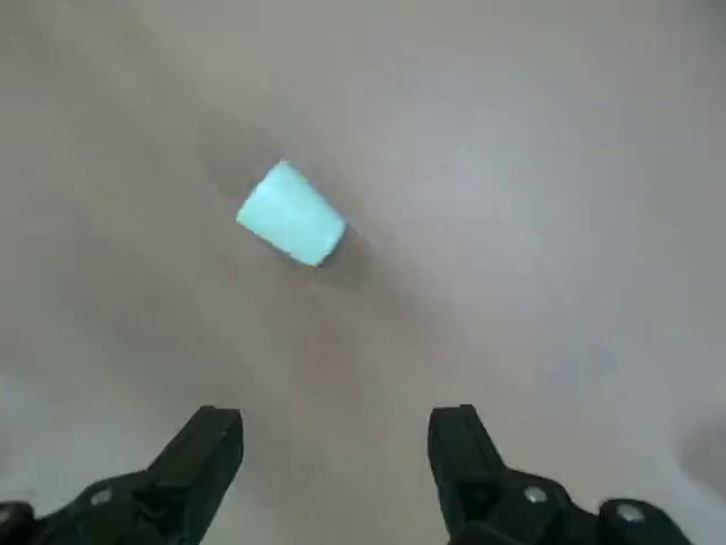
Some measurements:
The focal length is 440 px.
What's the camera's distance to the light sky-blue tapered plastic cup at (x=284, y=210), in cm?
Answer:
38.9 cm.
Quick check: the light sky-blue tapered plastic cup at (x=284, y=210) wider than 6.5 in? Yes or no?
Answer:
no
